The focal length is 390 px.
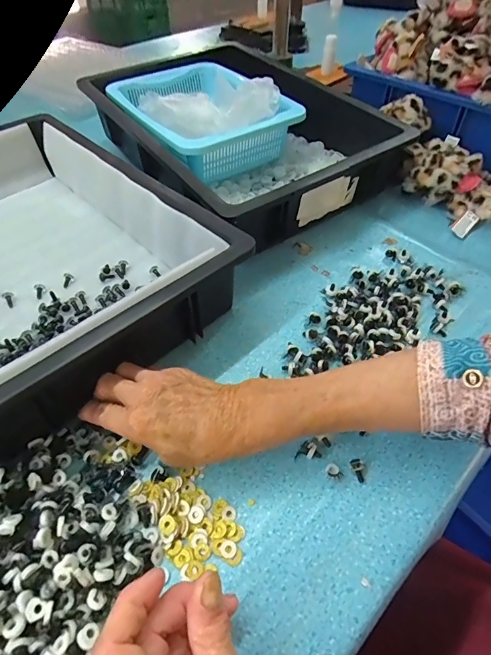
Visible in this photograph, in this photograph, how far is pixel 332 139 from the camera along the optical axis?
0.61 metres

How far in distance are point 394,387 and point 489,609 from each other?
267 millimetres

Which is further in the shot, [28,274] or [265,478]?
[28,274]

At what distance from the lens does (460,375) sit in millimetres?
268

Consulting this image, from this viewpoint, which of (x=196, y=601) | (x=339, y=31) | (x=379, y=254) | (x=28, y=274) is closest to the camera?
(x=196, y=601)

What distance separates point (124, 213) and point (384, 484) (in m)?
0.42

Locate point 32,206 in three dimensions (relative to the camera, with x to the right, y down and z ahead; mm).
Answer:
(-293, -167, 542)

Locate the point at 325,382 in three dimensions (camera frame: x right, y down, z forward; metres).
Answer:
(0.061, 0.042, 0.301)

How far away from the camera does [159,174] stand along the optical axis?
532 millimetres

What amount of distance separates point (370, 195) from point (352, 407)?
0.39 meters

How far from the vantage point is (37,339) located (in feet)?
1.29

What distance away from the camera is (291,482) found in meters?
0.32

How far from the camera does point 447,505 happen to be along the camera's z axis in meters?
0.30

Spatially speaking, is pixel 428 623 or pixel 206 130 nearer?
pixel 428 623

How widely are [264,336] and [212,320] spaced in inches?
2.37

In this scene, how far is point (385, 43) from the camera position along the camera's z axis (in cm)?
63.0

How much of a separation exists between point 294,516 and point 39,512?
7.40 inches

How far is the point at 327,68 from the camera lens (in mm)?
754

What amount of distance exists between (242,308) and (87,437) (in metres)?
0.20

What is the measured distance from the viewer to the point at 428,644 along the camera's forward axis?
357 mm

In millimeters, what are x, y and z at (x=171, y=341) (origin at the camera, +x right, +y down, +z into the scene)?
(-74, 14, 391)

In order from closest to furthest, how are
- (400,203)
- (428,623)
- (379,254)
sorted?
(428,623), (379,254), (400,203)

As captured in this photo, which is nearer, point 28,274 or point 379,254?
point 28,274
